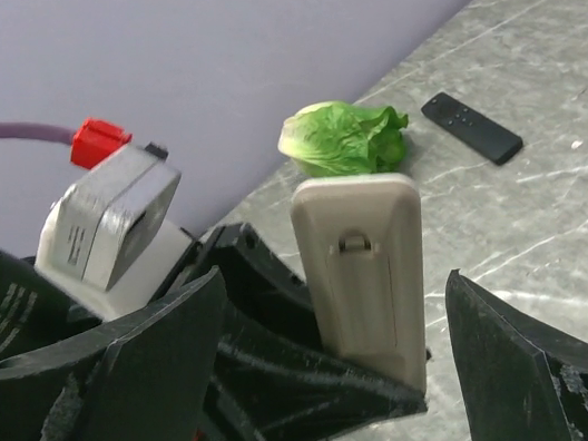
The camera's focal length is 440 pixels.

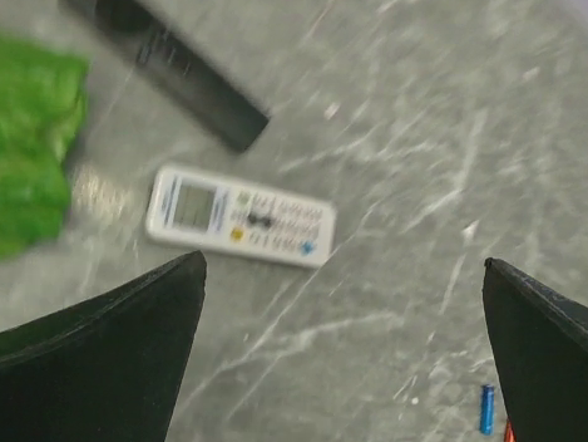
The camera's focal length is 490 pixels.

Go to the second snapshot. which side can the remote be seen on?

left

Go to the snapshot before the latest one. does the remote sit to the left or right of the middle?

right

